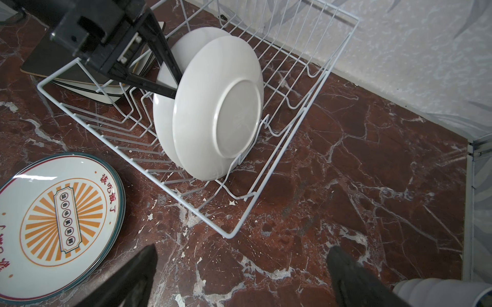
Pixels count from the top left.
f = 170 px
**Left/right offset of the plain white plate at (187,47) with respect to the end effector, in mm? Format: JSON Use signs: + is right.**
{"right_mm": -57}

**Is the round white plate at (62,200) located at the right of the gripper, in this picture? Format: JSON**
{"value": false}

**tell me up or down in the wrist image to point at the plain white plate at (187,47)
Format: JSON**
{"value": "up"}

